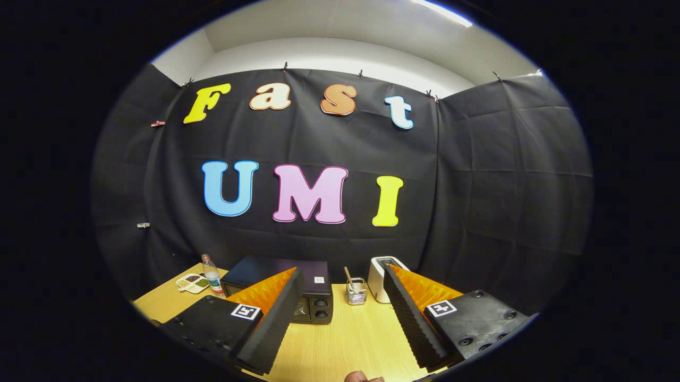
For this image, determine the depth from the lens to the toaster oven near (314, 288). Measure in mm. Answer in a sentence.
The z-distance from the camera to the toaster oven near (314, 288) is 445 mm.
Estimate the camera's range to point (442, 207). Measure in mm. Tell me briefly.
In camera coordinates, point (442, 207) has a depth of 1169 mm.
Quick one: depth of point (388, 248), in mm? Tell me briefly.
The camera's distance to point (388, 248) comes out to 1036 mm.
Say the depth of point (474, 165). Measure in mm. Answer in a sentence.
From the look of it, point (474, 165) is 1020 mm from the camera.
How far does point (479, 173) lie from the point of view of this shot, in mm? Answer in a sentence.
Relative to the camera, point (479, 173) sits at a depth of 974 mm.
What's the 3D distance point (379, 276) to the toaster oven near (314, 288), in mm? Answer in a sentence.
The distance from point (379, 276) to the toaster oven near (314, 288) is 280 mm.
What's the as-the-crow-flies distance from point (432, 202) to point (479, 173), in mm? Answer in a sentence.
A straight line from point (432, 202) to point (479, 173) would be 463 mm long.
